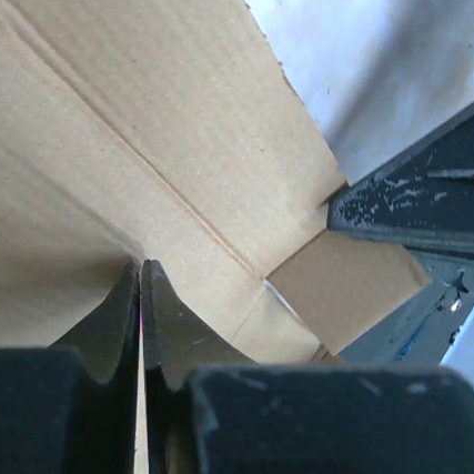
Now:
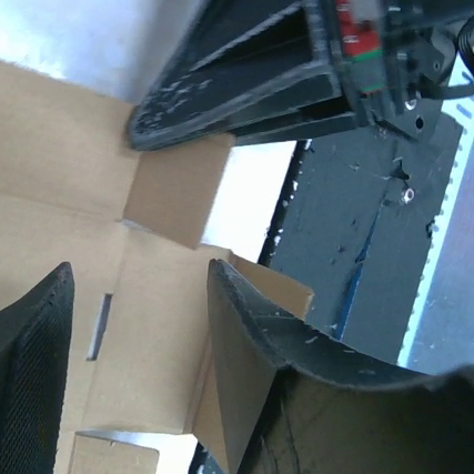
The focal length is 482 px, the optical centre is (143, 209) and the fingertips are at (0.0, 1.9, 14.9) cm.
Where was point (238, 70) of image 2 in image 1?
out of view
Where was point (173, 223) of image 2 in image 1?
[320, 317]
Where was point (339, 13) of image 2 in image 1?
out of view
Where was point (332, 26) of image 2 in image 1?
out of view
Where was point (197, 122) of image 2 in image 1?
[427, 236]
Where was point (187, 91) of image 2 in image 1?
[415, 195]
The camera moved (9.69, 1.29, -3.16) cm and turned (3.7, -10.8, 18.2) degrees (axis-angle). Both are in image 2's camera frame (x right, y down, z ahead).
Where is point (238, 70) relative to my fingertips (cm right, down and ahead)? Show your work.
Same point in image 1: out of view, so can't triangulate
Estimated depth ≈ 16.3 cm
Right of the camera = (x − centre x) × depth / focal length = (238 − 143) × 16.3 / 482 = 3.2 cm
Down from the camera = (y − centre y) × depth / focal length = (70 − 209) × 16.3 / 482 = -4.7 cm
Offset = (right, down, depth) − fingertips = (3.2, -4.7, 16.3) − (0.0, 1.9, 14.9) = (3.2, -6.6, 1.4) cm
Between the fingers? no
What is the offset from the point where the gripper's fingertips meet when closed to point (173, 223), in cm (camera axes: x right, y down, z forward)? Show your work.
Same point in image 1: (320, 317)
Lens distortion: small
With the camera's turn undone = (320, 317) rotated by (-3.7, 10.8, -18.2) degrees = (468, 279)
Disparity in x = 468 − 173 = 295 px
Pixels from centre = 468 − 143 = 325 px
Depth = (focal length × move right − pixels from centre × move ahead) / disparity = (482 × 9.69 − 325 × (-3.16)) / 295 = (4670.58 − (-1027)) / 295 = 5697.58 / 295 = 19.3 cm
Right of the camera = (x − centre x) × depth / focal length = (173 − 143) × 19.3 / 482 = 1.2 cm
Down from the camera = (y − centre y) × depth / focal length = (223 − 209) × 19.3 / 482 = 0.6 cm
Offset = (right, down, depth) − fingertips = (1.2, 0.6, 19.3) − (0.0, 1.9, 14.9) = (1.2, -1.3, 4.4) cm
Between the fingers? no
